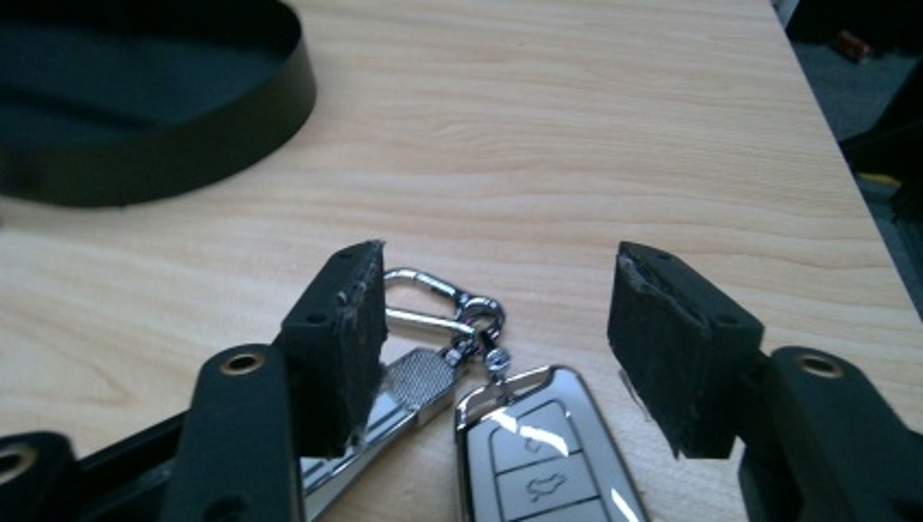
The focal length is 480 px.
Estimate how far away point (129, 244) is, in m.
0.175
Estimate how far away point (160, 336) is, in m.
0.149
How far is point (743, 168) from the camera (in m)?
0.201
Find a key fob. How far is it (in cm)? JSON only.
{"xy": [543, 473], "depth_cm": 10.5}
